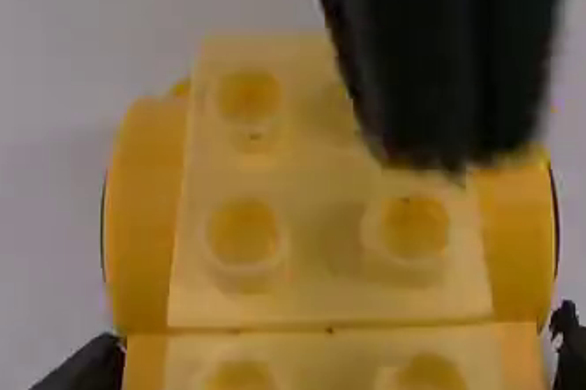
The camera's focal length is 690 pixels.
left/right distance from the fingertips to the yellow blocks at [322, 281]
Report lengths in cm.
0.2 cm to the left
wrist cam: the yellow blocks at [322, 281] above or below the jaws' center line, how far
(A) 3.2 cm up
(B) 3.2 cm down
(A) 3.2 cm up
